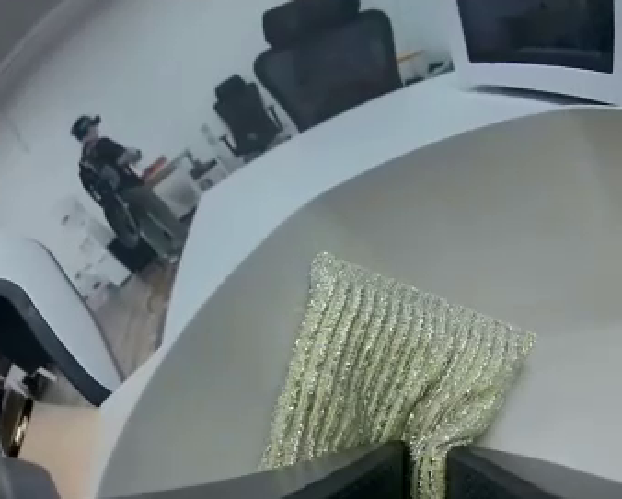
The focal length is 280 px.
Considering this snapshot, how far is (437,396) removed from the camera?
91 millimetres

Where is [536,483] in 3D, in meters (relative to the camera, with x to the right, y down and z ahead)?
(0.052, 0.060, 0.039)

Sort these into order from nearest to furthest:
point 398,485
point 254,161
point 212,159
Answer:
point 398,485, point 254,161, point 212,159

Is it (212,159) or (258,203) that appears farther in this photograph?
(212,159)

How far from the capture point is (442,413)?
88 millimetres

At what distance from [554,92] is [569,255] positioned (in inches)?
14.65

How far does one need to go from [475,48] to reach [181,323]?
0.58 metres

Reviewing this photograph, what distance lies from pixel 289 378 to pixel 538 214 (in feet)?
0.43

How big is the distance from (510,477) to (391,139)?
43.2cm

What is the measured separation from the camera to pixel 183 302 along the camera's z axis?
347 mm

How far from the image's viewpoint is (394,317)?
11.0 cm

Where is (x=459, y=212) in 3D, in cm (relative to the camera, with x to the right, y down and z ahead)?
(6.5, -1.9, 11.6)

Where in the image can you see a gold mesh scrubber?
[392, 365]

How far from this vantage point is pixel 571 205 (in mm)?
88

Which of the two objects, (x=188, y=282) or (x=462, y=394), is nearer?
(x=462, y=394)

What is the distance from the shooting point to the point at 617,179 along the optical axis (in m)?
0.07

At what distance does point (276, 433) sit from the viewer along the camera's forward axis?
10.7 cm

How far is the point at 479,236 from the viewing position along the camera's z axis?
11.0 centimetres
